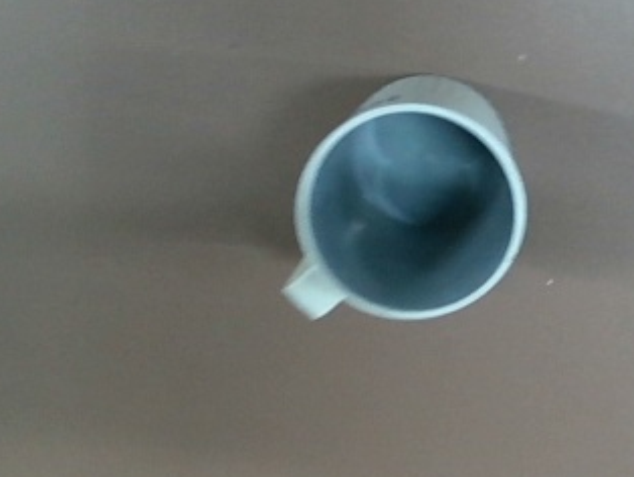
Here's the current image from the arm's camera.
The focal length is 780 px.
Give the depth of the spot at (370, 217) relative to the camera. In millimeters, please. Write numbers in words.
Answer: Three hundred seventy millimetres
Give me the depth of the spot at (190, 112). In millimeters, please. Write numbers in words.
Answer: Three hundred ninety millimetres
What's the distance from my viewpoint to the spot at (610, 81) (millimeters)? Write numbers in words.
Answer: Three hundred forty millimetres
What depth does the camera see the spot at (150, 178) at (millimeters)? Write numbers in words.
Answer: Four hundred six millimetres
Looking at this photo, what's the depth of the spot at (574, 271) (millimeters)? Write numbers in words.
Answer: Three hundred seventy-five millimetres
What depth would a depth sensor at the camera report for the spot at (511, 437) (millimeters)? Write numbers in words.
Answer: Four hundred thirteen millimetres
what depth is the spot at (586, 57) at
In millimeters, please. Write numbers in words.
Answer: Three hundred thirty-nine millimetres
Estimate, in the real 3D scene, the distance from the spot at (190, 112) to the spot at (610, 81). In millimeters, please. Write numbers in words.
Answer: Two hundred millimetres
